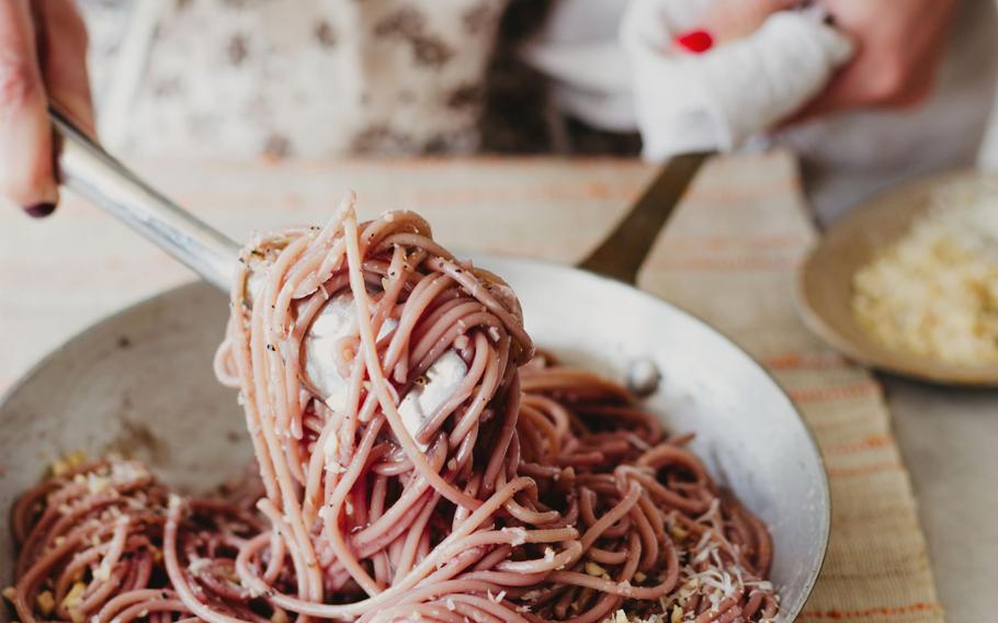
1. which of the pan handle at <644, 221> and the tongs handle at <140, 204> does the camera see from farther away
the pan handle
